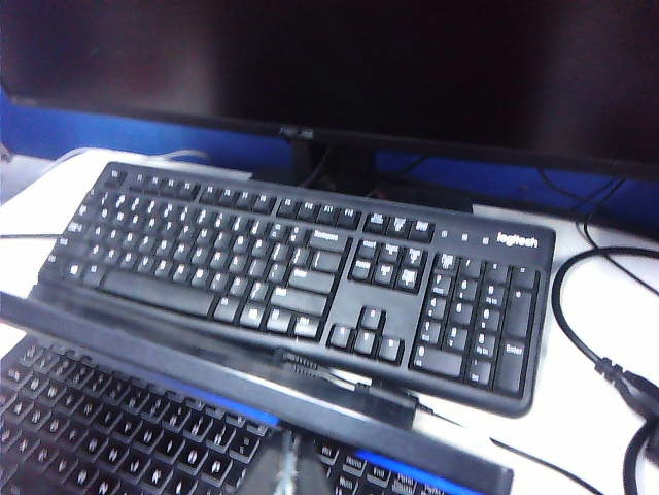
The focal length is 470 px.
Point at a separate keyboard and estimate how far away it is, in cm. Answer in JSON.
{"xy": [310, 278], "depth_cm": 38.4}
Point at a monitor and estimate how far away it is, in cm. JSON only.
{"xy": [340, 61], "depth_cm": 30.2}
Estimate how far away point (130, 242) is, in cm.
43.9
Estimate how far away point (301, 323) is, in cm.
36.7
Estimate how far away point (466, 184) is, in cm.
50.2
